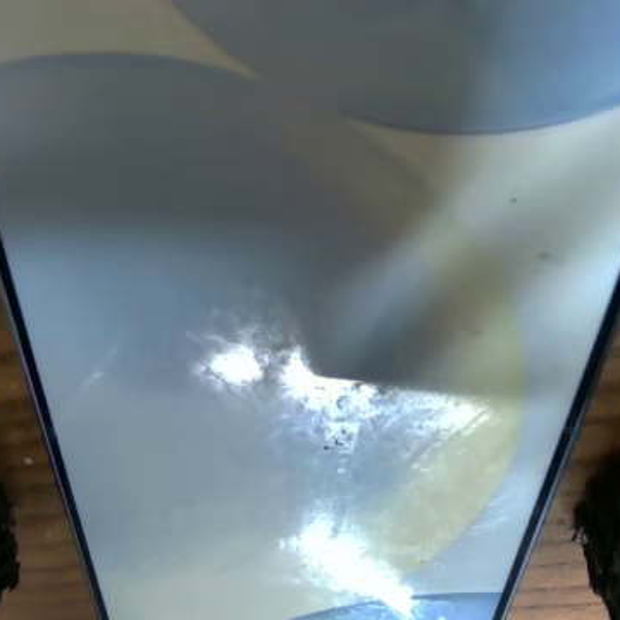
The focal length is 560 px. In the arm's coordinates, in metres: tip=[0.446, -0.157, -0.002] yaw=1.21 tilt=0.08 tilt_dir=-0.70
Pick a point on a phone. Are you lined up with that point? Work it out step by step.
Phone: pixel (322, 195)
Where the gripper would land: (278, 498)
Offset right in the picture ≈ 0.005 m
Offset up in the picture ≈ 0.055 m
Picture right, in the arm's axes = (cos(yaw), sin(yaw)) = (cos(1.21), sin(1.21)) = (0.353, 0.936)
Picture up, in the arm's axes = (-sin(yaw), cos(yaw)) = (-0.936, 0.353)
Move = offset right × picture right + offset up × picture up = 0.005 × (0.353, 0.936) + 0.055 × (-0.936, 0.353) = (-0.050, 0.024) m
Goal = tip + move = (0.446, -0.157) + (-0.050, 0.024) = (0.396, -0.133) m
Distance to move = √((-0.050)² + 0.024²) = 0.055 m
Lined up (within 0.02 m)? 0.055 ≥ 0.02, so no
